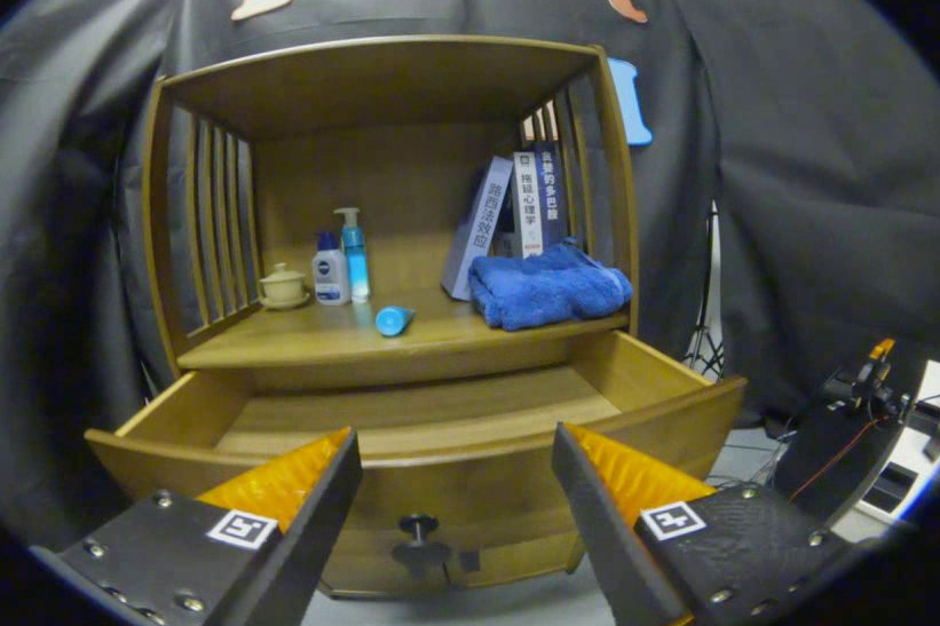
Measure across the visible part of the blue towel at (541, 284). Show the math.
Actual size ≈ 18.1 cm
Edges: (472, 295), (621, 273)
Apparent size = sqrt((621 - 472)^2 + (295 - 273)^2) = 151 px
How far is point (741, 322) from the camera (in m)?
0.970
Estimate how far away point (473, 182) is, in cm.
68.2
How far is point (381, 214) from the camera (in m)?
0.670
